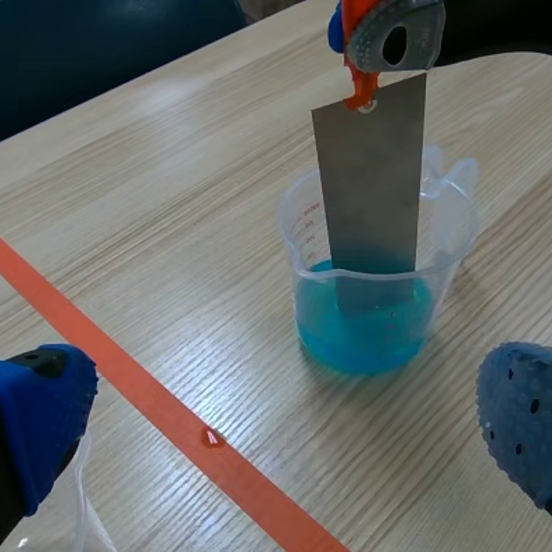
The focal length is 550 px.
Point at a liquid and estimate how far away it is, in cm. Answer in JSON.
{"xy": [373, 340], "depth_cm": 27.9}
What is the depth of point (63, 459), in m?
0.105
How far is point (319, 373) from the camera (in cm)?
30.7
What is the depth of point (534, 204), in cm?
38.9
